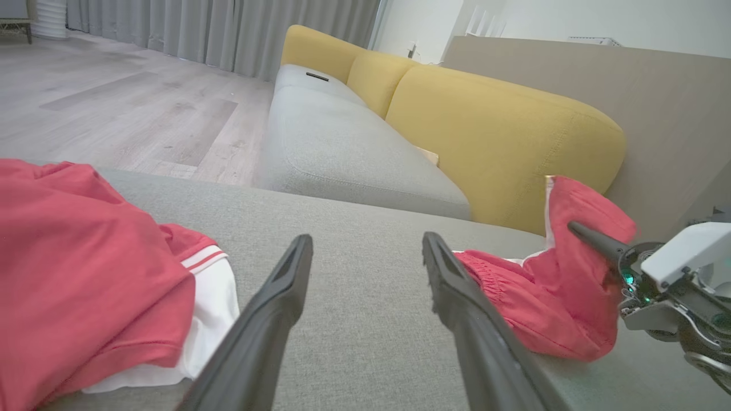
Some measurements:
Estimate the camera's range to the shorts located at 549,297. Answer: 0.302 m
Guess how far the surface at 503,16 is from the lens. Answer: 1.676 m
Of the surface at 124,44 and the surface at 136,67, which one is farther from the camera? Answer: the surface at 124,44
